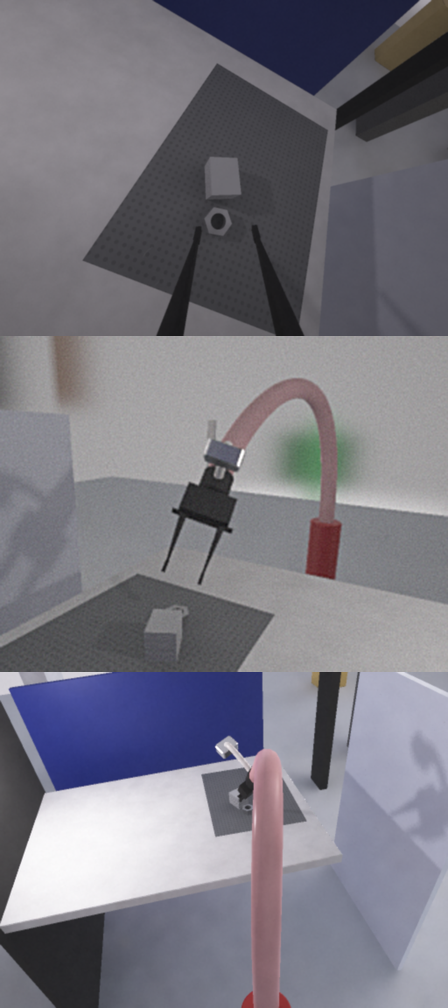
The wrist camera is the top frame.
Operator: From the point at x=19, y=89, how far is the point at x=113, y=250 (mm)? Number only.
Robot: 234
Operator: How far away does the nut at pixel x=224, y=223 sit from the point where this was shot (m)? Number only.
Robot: 0.213
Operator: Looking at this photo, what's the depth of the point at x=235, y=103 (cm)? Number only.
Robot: 29.7
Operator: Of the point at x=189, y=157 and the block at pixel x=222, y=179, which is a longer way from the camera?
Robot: point at x=189, y=157
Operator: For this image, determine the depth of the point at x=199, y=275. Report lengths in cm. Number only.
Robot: 19.6
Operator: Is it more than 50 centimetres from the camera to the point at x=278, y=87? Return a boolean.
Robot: false
